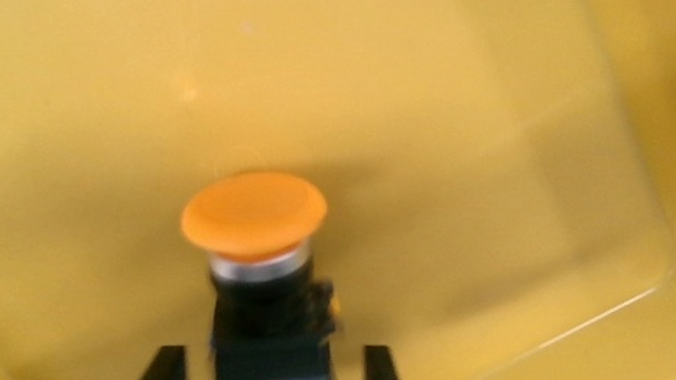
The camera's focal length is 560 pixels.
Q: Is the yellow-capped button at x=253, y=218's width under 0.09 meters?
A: Yes.
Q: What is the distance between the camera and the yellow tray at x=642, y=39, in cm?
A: Around 15.6 centimeters.
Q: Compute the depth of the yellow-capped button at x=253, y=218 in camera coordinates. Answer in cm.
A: Around 14.6 centimeters.
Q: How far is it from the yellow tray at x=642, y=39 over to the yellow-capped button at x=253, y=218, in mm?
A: Around 120 millimeters.
